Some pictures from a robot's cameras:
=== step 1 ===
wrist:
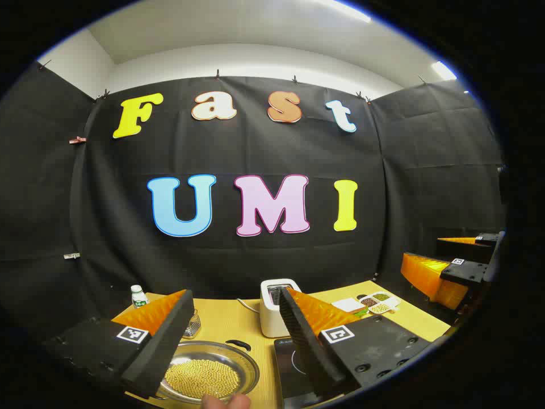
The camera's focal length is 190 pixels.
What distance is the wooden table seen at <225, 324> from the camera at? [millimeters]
527 millimeters

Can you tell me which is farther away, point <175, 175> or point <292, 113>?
point <292, 113>

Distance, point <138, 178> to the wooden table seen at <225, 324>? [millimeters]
829 millimeters

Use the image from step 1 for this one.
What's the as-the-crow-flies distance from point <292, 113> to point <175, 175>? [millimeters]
720 millimeters

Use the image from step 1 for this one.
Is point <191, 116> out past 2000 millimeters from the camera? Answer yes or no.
no

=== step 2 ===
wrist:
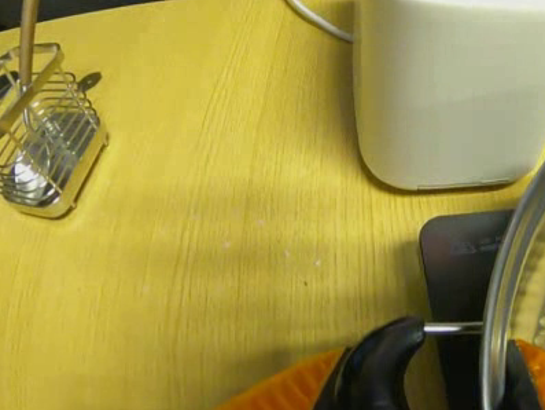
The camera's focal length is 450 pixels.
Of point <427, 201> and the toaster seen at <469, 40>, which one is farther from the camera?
point <427, 201>

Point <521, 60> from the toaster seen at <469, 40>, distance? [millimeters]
31 millimeters

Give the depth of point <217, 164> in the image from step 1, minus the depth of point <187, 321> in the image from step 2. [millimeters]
531 millimeters

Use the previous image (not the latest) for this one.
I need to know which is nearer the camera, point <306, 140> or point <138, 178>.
point <138, 178>

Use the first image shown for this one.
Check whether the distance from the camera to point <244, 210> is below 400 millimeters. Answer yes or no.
no

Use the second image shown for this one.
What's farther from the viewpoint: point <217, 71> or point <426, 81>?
point <217, 71>

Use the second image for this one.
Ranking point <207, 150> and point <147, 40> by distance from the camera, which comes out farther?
point <147, 40>

